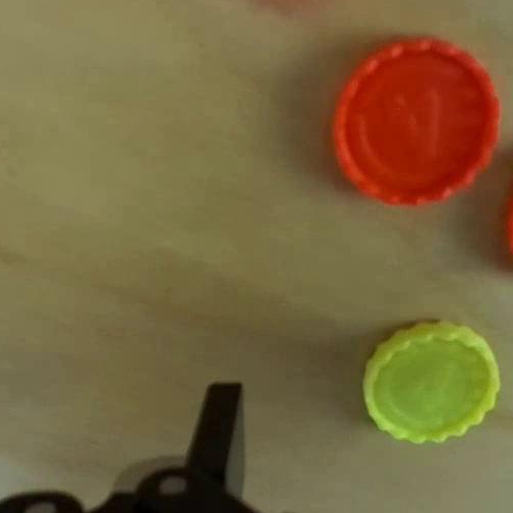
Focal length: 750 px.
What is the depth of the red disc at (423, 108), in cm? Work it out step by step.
Physical span ≈ 3.1 cm
Opposite edges: (383, 200), (451, 45)
Span in the image = sqrt((451 - 383)^2 + (200 - 45)^2) = 169 px
Distance = focal length * physical span / span in the image = 750 * 3.1 / 169 = 13.8 cm
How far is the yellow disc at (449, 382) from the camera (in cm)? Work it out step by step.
Physical span ≈ 3.2 cm
Opposite edges: (363, 382), (499, 382)
Span in the image = 499 - 363 = 136 px
Distance = focal length * physical span / span in the image = 750 * 3.2 / 136 = 17.6 cm
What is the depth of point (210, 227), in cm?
15.7
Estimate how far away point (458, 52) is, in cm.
13.5
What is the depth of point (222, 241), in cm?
15.8
